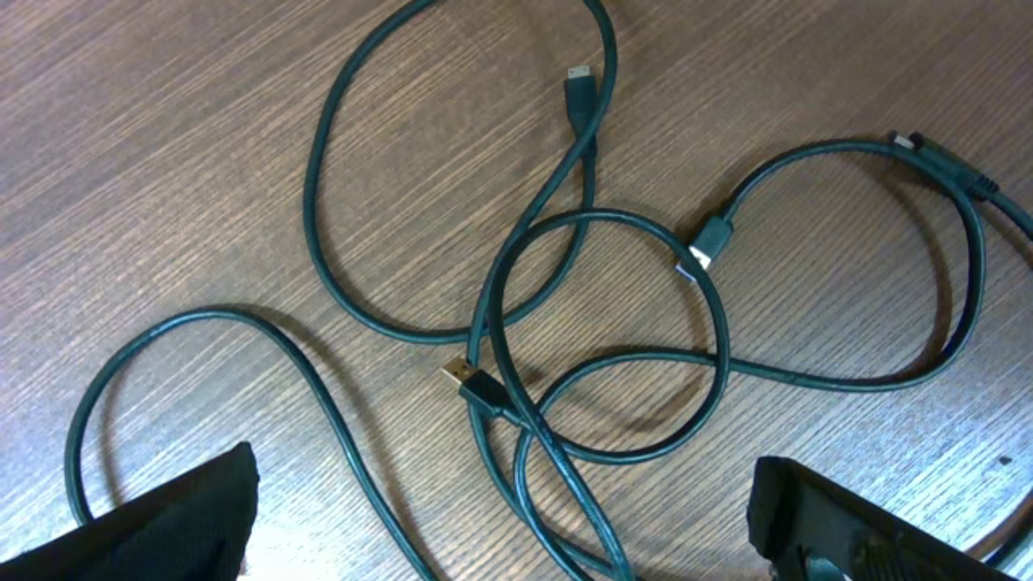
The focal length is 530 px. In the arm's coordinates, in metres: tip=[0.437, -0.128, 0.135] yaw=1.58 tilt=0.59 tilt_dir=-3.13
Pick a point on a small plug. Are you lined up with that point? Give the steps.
Small plug: at (970, 178)
Spot straight below the gripper: (511, 421)
Gap right in the image ≈ 0.215 m
Gap up in the image ≈ 0.113 m
Image right, in the arm's axes = (cos(yaw), sin(yaw)) = (cos(1.58), sin(1.58)) = (-0.009, 1.000)
Image up, in the arm's axes = (-sin(yaw), cos(yaw)) = (-1.000, -0.009)
Move = gap right × image right + gap up × image up = 0.215 × (-0.009, 1.000) + 0.113 × (-1.000, -0.009) = (-0.115, 0.214) m
Target = tip + move = (0.437, -0.128) + (-0.115, 0.214) = (0.322, 0.086) m
Length of the move = √((-0.115)² + 0.214²) = 0.243 m
Lined up (within 0.02 m)? 0.243 ≥ 0.02, so no
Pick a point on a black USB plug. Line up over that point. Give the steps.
Black USB plug: at (578, 86)
Spot straight below the gripper: (511, 421)
Gap right in the image ≈ 0.031 m
Gap up in the image ≈ 0.158 m
Image right, in the arm's axes = (cos(yaw), sin(yaw)) = (cos(1.58), sin(1.58)) = (-0.009, 1.000)
Image up, in the arm's axes = (-sin(yaw), cos(yaw)) = (-1.000, -0.009)
Move = gap right × image right + gap up × image up = 0.031 × (-0.009, 1.000) + 0.158 × (-1.000, -0.009) = (-0.158, 0.030) m
Target = tip + move = (0.437, -0.128) + (-0.158, 0.030) = (0.279, -0.098) m
Length of the move = √((-0.158)² + 0.030²) = 0.161 m
Already lined up (within 0.02 m)? 0.161 ≥ 0.02, so no
